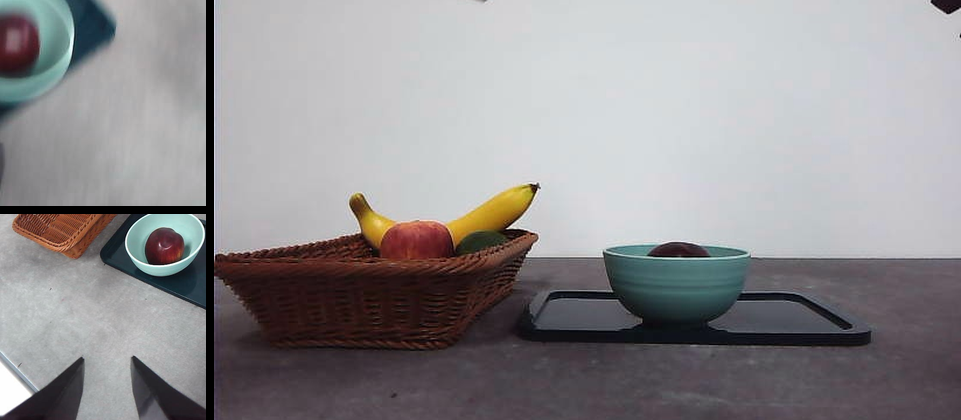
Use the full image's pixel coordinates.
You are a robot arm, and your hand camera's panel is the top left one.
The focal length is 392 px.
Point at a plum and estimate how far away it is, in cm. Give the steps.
Location: (5, 45)
Endpoints: (6, 15), (6, 74)
Size in the image = 74 - 15 = 59 px
True size: about 5.5 cm
Distance = focal length * true size / size in the image = 392 * 5.5 / 59 = 36.5 cm
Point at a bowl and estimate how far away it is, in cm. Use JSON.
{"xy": [52, 60], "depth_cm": 37.8}
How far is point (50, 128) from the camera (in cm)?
38.0
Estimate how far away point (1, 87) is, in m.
0.330
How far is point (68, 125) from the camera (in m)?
0.389
